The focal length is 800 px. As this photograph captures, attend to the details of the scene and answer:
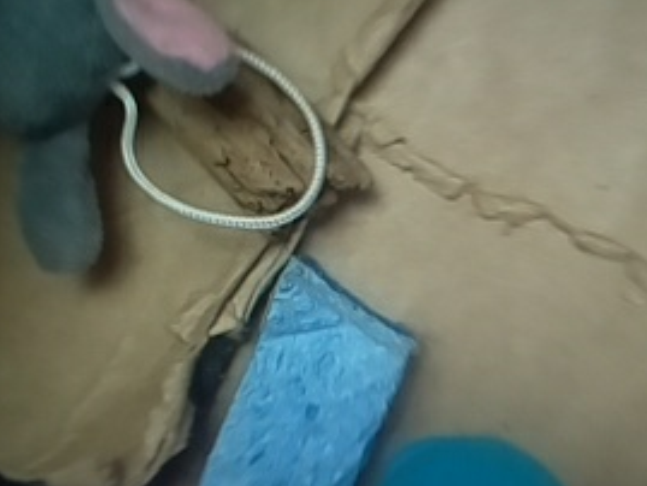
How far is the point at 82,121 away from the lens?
148 mm

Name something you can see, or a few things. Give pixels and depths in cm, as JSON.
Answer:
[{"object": "grey toy mouse", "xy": [66, 20], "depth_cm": 13.3}, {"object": "blue sponge", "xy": [285, 453], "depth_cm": 13.9}]

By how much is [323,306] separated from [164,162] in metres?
0.05

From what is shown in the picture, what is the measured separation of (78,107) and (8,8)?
19 mm

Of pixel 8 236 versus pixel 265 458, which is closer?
pixel 265 458

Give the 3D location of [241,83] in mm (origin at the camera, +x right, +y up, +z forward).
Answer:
(-14, 28, 145)

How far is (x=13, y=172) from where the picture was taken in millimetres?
171

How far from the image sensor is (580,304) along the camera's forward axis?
15.2 cm

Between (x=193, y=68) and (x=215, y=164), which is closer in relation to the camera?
(x=193, y=68)

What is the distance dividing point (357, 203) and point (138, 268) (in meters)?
0.05

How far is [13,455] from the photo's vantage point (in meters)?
0.16

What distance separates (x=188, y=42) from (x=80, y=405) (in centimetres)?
7.7

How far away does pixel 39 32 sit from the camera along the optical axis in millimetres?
133

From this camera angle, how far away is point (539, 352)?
0.503ft

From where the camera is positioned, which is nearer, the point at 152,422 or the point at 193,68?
the point at 193,68

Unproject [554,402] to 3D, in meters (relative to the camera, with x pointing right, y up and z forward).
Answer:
(0.045, -0.031, 0.152)

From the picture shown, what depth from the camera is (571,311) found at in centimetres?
15.2

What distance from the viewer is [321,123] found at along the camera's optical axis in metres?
0.15
